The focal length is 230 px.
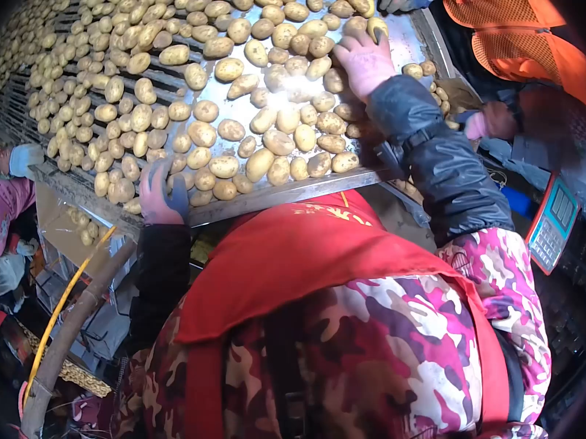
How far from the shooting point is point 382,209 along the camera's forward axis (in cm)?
121.4

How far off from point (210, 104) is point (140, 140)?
156 millimetres

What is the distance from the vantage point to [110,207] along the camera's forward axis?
37.2cm

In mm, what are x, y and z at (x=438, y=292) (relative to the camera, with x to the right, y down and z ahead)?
(101, 50, 127)

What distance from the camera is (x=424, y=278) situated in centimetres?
14.2

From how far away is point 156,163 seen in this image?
0.32m

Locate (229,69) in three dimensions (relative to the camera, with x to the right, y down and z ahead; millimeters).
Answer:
(-103, -249, 303)

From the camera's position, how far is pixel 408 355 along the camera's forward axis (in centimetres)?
8.8

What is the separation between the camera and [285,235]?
20.8 centimetres

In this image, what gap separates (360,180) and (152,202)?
1.179 ft

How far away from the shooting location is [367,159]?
0.39 m

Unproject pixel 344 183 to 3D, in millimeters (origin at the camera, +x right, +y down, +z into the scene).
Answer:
(94, -64, 398)

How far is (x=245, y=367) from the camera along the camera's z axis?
100 mm

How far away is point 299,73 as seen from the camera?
1.082ft

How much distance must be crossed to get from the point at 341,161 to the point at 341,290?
1.013 feet

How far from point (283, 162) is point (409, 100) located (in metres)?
0.24
